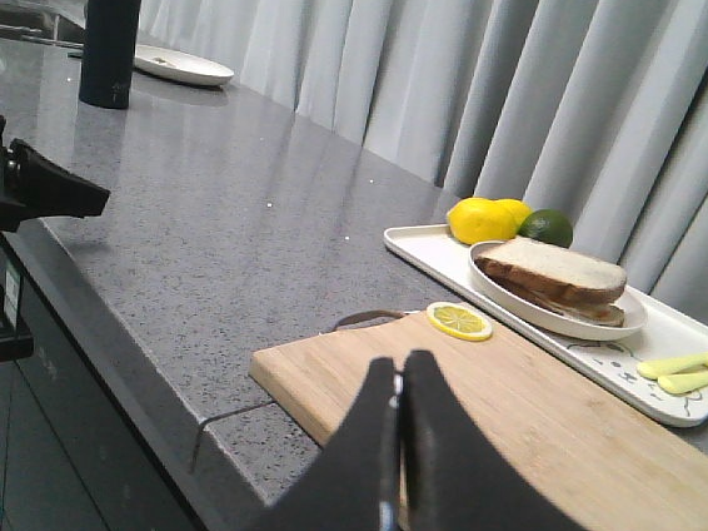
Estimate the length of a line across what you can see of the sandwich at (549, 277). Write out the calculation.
True span ≈ 13.8 cm
Opposite edges: (480, 255), (616, 298)
Span in pixels = √((616 - 480)² + (298 - 255)²) = 143 px
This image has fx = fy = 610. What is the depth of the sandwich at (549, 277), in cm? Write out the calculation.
Distance = focal length × true span / span in pixels = 610 × 13.8 / 143 = 58.9 cm
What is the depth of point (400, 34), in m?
1.15
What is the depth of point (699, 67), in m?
0.77
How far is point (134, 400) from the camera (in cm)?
41.7
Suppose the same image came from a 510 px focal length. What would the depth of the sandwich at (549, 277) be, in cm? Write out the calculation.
Distance = focal length × true span / span in pixels = 510 × 13.8 / 143 = 49.2 cm
